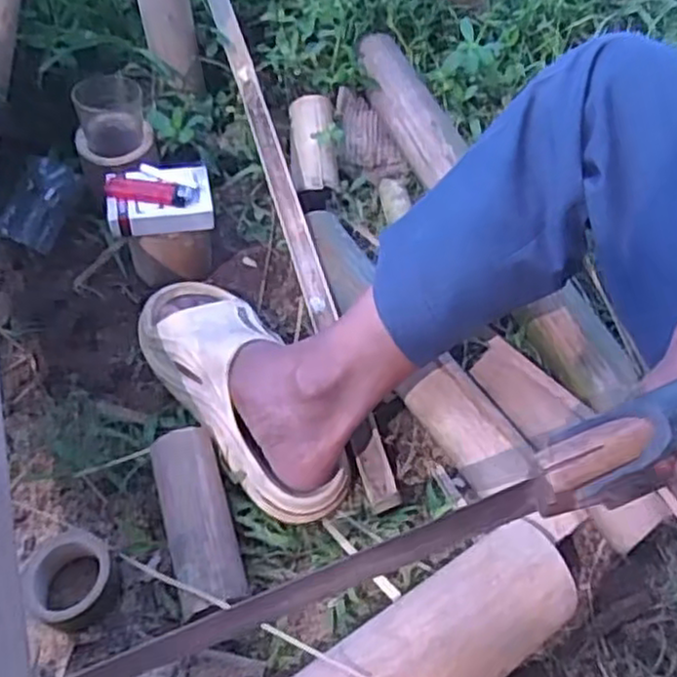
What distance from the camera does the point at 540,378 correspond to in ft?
2.266

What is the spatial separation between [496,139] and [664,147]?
13.6 centimetres

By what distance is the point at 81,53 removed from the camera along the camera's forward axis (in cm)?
80.8

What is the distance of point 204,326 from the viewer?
67.8 cm

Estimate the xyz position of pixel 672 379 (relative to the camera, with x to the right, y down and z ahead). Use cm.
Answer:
(16.7, 2.1, 35.1)

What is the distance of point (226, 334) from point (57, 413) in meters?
0.185

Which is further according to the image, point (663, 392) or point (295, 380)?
point (295, 380)

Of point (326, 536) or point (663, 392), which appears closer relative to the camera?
point (663, 392)

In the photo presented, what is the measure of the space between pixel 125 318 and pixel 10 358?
112 millimetres

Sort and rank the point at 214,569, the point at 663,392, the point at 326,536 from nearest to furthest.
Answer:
the point at 663,392, the point at 214,569, the point at 326,536

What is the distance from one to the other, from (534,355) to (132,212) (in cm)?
42.1

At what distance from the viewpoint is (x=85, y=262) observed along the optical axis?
31.94 inches

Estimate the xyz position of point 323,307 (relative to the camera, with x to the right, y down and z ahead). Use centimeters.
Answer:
(-1.4, -3.3, 73.5)

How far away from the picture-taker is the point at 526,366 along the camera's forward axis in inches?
27.39

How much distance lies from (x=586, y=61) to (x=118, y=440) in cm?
50.6

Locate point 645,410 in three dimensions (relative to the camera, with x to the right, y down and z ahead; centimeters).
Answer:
(14.6, 3.4, 33.6)

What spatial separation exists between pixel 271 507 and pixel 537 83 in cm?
41.9

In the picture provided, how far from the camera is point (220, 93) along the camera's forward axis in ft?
2.909

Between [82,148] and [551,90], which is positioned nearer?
[551,90]

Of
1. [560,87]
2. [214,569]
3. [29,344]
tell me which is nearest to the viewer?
[560,87]

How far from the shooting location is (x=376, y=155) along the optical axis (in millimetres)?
898

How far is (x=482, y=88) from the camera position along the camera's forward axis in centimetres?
89.8

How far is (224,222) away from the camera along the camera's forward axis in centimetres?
84.9
